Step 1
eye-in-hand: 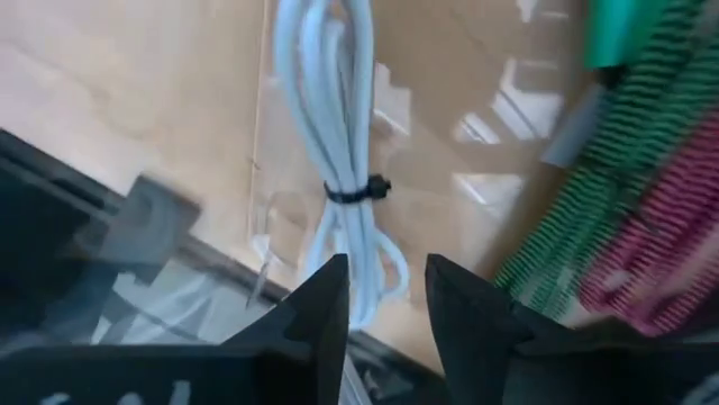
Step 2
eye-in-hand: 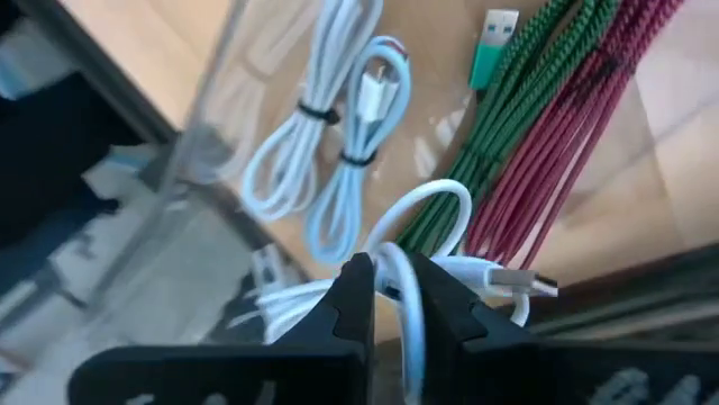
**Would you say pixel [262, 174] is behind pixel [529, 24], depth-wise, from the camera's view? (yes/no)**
yes

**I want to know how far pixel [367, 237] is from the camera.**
20.5 centimetres

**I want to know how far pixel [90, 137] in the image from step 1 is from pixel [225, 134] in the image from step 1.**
5.1 centimetres

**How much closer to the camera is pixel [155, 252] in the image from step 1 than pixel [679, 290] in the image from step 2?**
3.0 centimetres

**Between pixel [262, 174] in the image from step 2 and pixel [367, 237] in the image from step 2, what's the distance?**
6.7 centimetres

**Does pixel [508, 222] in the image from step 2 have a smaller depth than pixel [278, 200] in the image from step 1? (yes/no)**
no

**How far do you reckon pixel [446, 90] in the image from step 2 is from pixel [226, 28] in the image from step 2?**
10.2 centimetres

